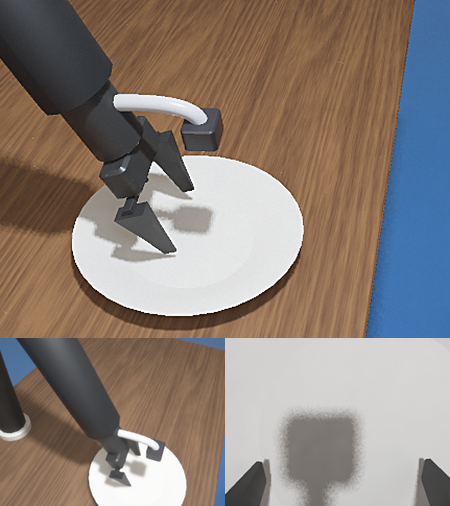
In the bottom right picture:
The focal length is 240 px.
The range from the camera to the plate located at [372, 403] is 5 inches.
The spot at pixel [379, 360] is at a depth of 5 inches.
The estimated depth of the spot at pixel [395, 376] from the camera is 5 inches.
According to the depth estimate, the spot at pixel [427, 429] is 5 inches from the camera.
